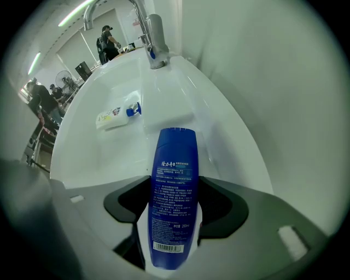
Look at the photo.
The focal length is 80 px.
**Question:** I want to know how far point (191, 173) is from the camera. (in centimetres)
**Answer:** I'd estimate 8.2 centimetres.

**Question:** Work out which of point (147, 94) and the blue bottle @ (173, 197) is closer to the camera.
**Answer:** The nearer one is the blue bottle @ (173, 197).

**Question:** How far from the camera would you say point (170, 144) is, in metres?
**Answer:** I'd say 0.093 metres.

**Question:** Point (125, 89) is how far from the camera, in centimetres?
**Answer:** About 40.8 centimetres.

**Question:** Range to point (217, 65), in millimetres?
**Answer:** It's roughly 203 millimetres from the lens.

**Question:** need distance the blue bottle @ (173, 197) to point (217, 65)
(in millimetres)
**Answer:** Around 348 millimetres.

